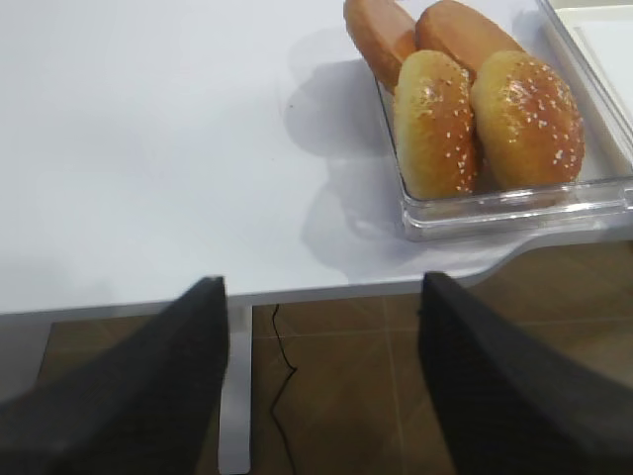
Is the camera more than 0.66 meters away from the spot at pixel (91, 76)?
(A) No
(B) Yes
Answer:
A
what's the real distance the spot at pixel (215, 312) to the spot at pixel (340, 67)
(A) 0.54 meters
(B) 0.32 meters
(C) 0.11 meters
(D) 0.19 meters
Answer:
B
How far off is the spot at pixel (602, 276) from the spot at pixel (241, 92)?
(A) 1.15 meters
(B) 2.05 meters
Answer:
A
How far from the camera would you say the spot at pixel (215, 312) is?
(A) 0.23 meters
(B) 0.11 meters
Answer:
B
Can you estimate how far the spot at pixel (404, 128) is from the spot at pixel (5, 389)?
(A) 1.11 meters
(B) 2.00 meters
Answer:
A
What's the depth to the spot at pixel (340, 67)?
(A) 0.18 meters
(B) 0.04 meters
(C) 0.39 meters
(D) 0.08 meters
Answer:
C
